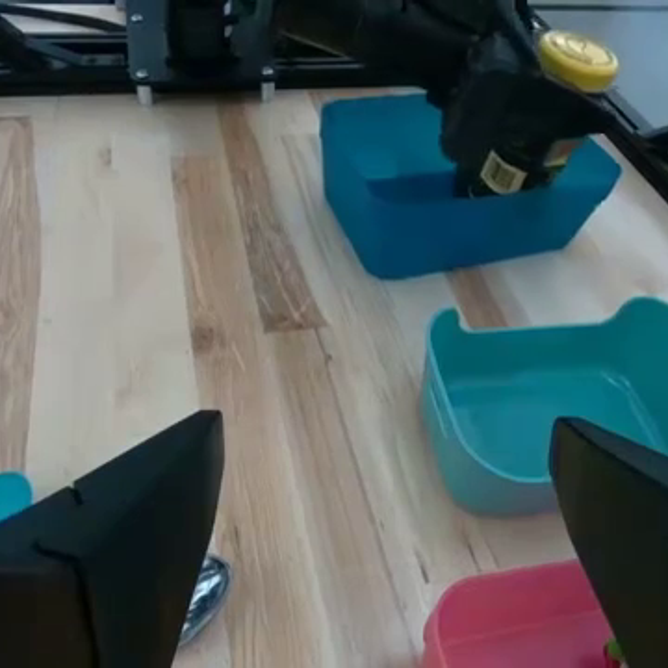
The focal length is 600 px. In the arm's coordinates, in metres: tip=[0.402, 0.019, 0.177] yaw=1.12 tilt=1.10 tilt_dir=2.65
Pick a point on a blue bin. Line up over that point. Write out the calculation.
Blue bin: pixel (468, 231)
Going straight down, the gripper lands: below the image
Error right in the image ≈ 0.087 m
Error up in the image ≈ 0.253 m
Image right, in the arm's axes = (cos(yaw), sin(yaw)) = (cos(1.12), sin(1.12)) = (0.436, 0.900)
Image up, in the arm's axes = (-sin(yaw), cos(yaw)) = (-0.900, 0.436)
Move = error right × image right + error up × image up = 0.087 × (0.436, 0.900) + 0.253 × (-0.900, 0.436) = (-0.190, 0.189) m
New position = tip + move = (0.402, 0.019) + (-0.190, 0.189) = (0.212, 0.208) m
Length of the move = √((-0.190)² + 0.189²) = 0.268 m
Lined up already (within 0.02 m)? 0.268 ≥ 0.02, so no
